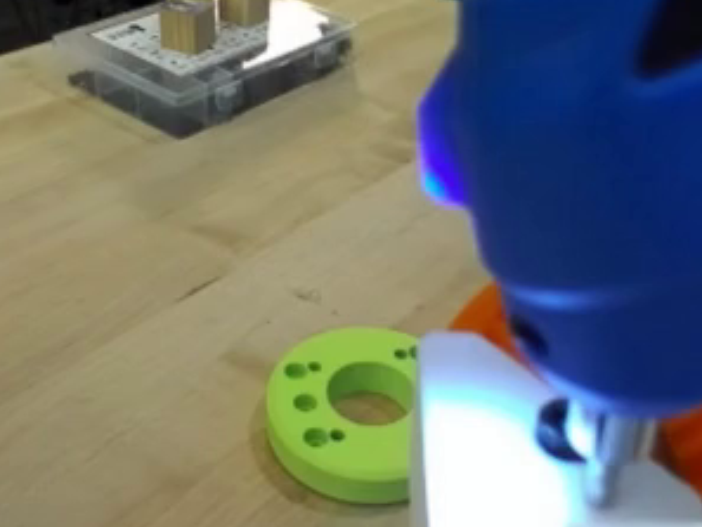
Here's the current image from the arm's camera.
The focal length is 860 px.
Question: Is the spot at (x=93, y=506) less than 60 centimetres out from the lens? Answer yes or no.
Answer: Yes

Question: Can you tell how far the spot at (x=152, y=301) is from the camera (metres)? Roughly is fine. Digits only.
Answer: 0.44

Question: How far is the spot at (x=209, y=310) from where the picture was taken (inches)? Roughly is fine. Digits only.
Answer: 17

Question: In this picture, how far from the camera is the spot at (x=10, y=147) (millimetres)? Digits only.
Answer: 549

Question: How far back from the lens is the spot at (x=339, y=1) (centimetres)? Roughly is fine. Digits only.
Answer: 80

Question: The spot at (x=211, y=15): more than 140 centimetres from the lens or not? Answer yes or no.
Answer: No

